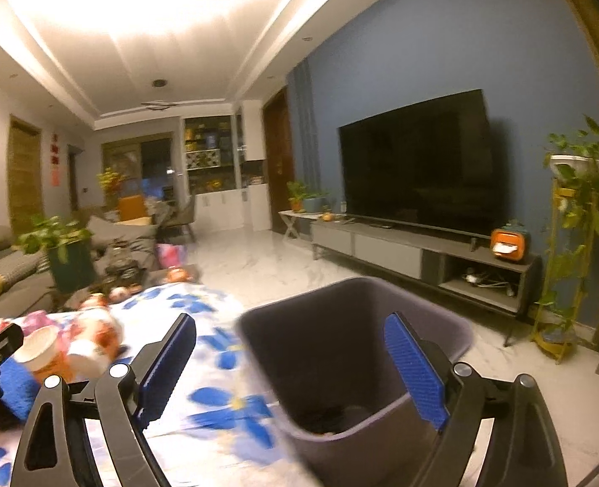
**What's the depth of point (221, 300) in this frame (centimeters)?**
55.2

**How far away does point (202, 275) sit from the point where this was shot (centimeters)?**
241.3

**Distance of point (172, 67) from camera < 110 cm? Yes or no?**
no

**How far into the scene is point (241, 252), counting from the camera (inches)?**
123.6

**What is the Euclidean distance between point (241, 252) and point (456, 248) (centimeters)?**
247.1

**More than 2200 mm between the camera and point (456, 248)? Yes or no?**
no

